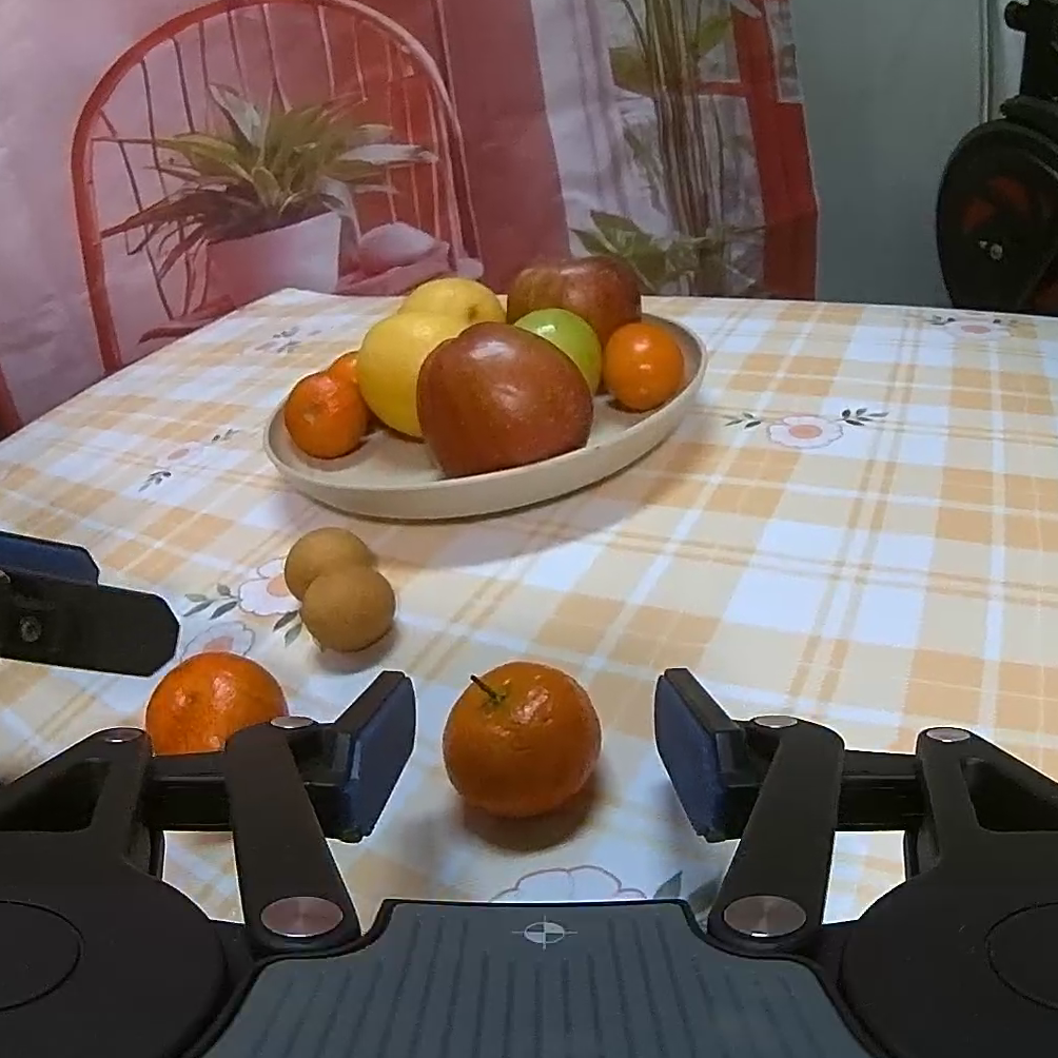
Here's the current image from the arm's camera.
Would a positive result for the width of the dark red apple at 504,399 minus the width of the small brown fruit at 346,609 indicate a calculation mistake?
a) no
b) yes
a) no
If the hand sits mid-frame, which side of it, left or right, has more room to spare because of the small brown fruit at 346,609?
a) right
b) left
a) right
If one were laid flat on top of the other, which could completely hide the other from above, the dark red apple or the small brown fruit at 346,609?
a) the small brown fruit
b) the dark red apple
b) the dark red apple
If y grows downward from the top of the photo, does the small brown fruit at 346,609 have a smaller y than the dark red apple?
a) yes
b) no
b) no
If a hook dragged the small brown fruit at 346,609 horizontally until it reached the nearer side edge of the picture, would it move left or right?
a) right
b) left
b) left
